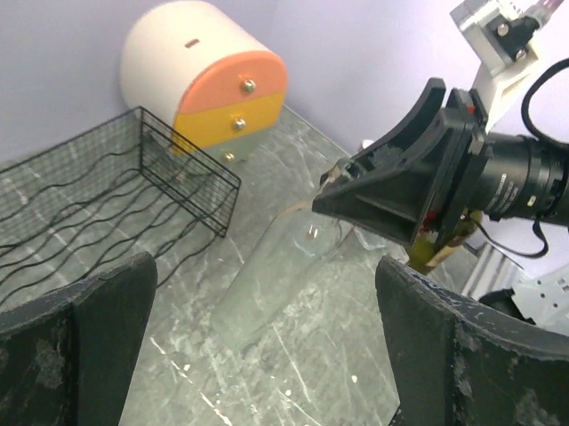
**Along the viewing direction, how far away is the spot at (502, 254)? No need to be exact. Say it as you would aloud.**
Eighty-five centimetres

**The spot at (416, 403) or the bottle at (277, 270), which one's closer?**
The spot at (416, 403)

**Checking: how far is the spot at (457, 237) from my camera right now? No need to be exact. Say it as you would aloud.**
Fifty-eight centimetres

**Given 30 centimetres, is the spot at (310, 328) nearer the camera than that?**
No

